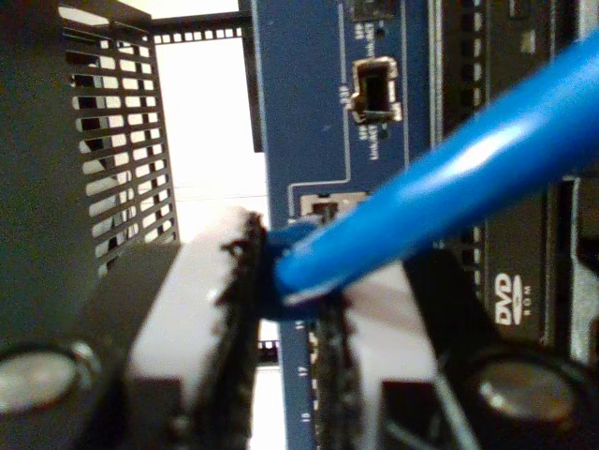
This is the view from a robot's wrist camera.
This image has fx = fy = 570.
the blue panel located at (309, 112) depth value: 14.8 centimetres
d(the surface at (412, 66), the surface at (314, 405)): 9.7 centimetres
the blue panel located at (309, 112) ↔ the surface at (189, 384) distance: 9.9 centimetres
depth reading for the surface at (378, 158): 15.0 centimetres
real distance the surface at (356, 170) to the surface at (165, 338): 9.2 centimetres
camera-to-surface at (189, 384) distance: 6.2 centimetres
